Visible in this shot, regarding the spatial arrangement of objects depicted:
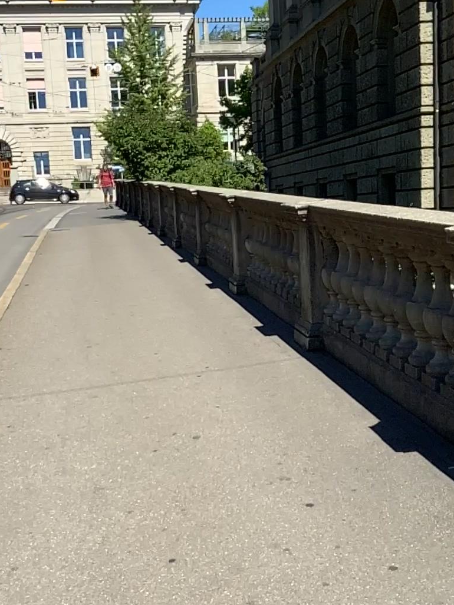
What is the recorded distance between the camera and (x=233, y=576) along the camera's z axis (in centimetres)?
316

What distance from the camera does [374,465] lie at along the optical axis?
13.6ft

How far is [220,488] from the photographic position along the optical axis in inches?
155

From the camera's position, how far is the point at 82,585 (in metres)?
3.19

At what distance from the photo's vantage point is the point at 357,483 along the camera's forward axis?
392 cm

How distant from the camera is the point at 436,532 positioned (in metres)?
3.38

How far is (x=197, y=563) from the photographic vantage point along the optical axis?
10.8ft
